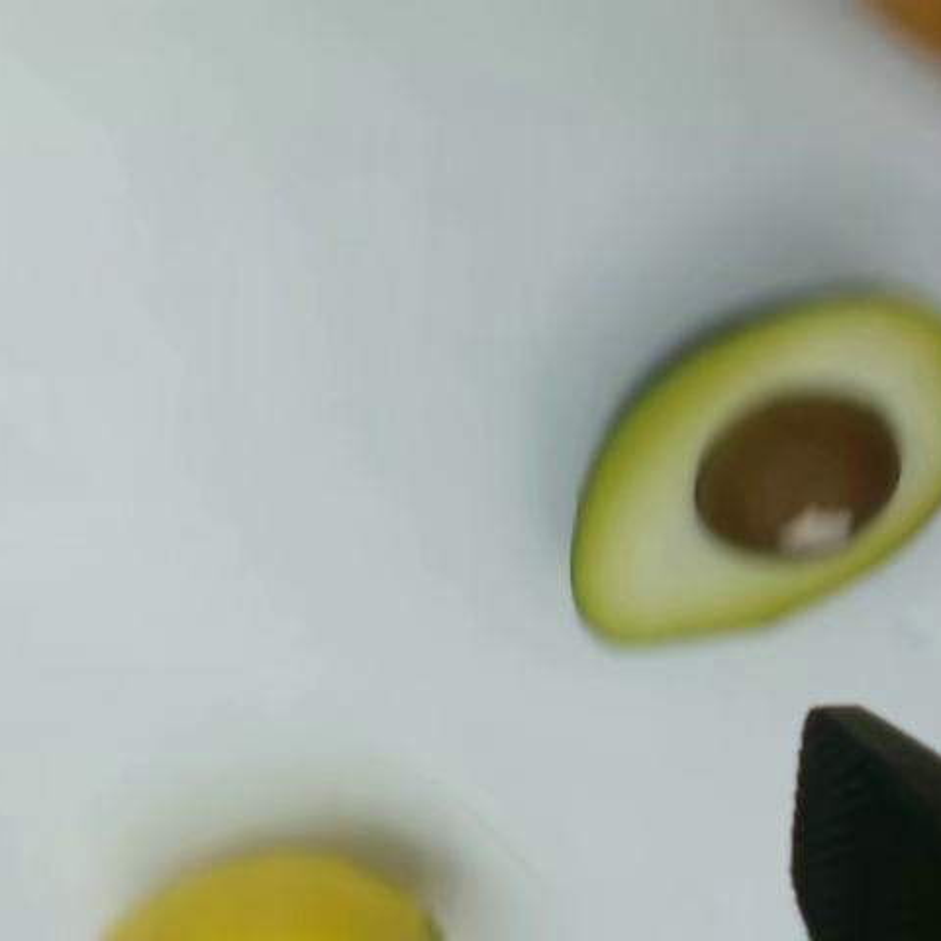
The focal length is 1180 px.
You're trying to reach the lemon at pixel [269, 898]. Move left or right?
I'm going with left.
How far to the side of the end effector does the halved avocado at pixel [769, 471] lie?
7.8 cm to the right or so.
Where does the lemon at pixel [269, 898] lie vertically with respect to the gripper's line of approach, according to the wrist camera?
Moving 11.6 cm down aligns it.
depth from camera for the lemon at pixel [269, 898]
26.8 cm or so.
